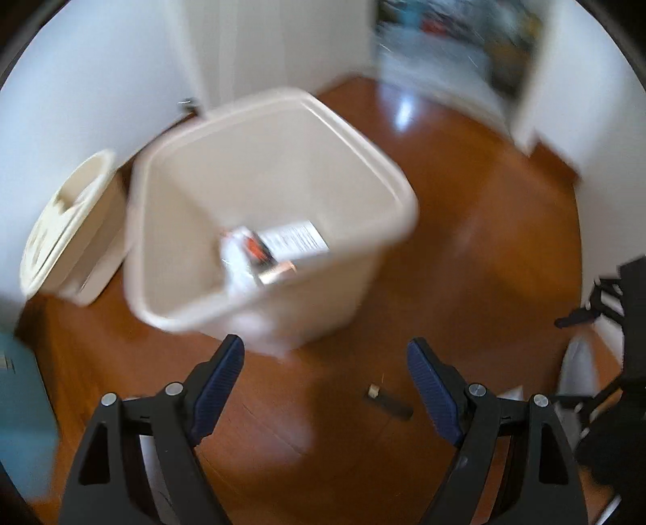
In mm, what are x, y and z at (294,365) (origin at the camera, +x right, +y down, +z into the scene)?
(-38, 129, 337)

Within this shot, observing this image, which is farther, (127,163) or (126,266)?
(127,163)

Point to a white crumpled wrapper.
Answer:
(236, 263)

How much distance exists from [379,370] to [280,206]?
0.28 metres

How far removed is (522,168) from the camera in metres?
0.55

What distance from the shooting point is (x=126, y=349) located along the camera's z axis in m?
0.34

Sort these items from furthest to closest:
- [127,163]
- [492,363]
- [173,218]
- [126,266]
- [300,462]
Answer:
[127,163] → [126,266] → [492,363] → [300,462] → [173,218]

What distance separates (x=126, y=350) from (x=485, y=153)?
3.355 feet

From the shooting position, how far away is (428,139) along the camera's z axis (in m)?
0.58

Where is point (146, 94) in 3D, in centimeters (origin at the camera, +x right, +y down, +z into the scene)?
(-49.1, -50.5, 42.6)

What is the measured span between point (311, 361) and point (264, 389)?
79mm

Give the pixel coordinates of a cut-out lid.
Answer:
(65,225)

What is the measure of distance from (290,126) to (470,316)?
39.0 cm

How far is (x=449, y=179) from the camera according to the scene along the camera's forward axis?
0.50 m

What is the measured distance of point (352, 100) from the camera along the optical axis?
0.68m

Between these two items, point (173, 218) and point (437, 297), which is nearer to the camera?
point (173, 218)

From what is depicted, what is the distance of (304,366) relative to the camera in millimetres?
336

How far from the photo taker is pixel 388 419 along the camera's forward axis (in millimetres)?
298

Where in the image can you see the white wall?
(81, 81)

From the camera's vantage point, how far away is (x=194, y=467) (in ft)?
0.14
